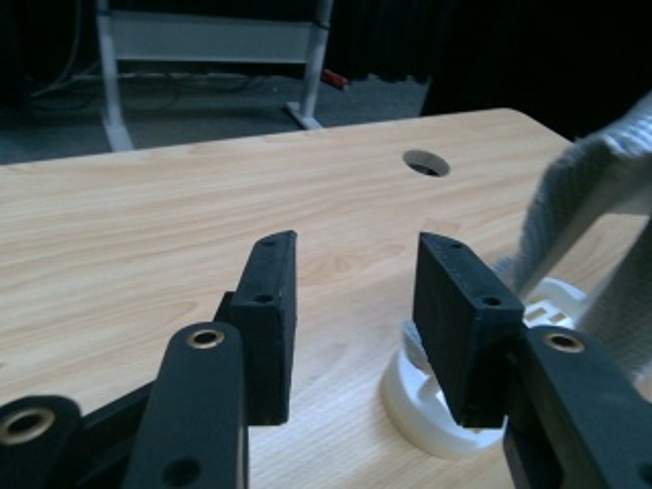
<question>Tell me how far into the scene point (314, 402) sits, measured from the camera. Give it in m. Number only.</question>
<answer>0.23</answer>
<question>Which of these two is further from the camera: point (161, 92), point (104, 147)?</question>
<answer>point (161, 92)</answer>
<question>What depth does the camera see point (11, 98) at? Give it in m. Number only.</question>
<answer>1.22</answer>
